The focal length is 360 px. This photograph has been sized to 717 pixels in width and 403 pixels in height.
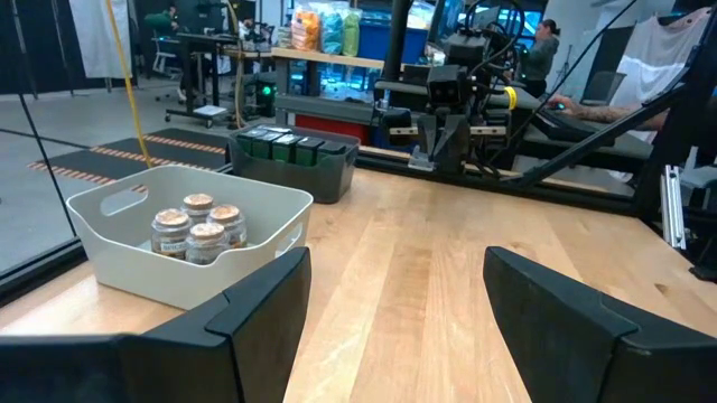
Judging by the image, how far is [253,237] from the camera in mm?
428

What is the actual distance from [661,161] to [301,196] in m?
0.659

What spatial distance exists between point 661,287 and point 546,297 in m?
0.514

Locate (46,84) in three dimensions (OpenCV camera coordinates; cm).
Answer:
(-406.7, -155.7, 463.2)

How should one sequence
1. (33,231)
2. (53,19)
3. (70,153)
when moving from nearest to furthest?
(33,231), (70,153), (53,19)

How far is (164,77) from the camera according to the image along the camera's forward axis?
5.433m

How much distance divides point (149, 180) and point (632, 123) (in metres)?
0.757

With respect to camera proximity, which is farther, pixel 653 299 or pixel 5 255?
pixel 5 255

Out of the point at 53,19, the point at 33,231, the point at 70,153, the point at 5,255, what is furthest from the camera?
the point at 53,19

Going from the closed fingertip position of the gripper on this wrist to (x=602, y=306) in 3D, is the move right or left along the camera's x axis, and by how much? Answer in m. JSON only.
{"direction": "right", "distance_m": 0.035}

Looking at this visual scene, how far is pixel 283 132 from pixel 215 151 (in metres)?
3.274

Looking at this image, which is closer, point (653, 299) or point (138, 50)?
point (653, 299)

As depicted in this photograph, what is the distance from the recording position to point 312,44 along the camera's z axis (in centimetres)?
230.5

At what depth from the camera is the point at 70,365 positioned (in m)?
0.035

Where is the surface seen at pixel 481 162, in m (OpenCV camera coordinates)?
(0.249, -0.088, 0.755)

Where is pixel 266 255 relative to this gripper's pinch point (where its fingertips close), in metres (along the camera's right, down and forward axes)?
(-0.088, 0.022, 0.187)

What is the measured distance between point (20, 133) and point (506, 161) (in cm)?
438.6

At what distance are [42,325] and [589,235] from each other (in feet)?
2.250

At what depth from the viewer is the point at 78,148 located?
322.8cm

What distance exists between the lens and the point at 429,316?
0.354 metres

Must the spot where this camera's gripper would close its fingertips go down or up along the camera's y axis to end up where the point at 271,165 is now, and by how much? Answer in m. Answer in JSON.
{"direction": "up", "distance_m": 0.081}

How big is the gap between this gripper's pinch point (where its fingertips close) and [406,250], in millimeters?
363

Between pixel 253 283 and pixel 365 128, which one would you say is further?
pixel 365 128

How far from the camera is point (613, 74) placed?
421.5cm

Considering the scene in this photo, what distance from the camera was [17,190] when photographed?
2.395 meters

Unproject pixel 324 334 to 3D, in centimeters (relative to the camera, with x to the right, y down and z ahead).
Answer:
(-3.3, 11.3, 31.6)

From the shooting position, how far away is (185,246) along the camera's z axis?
0.349 metres
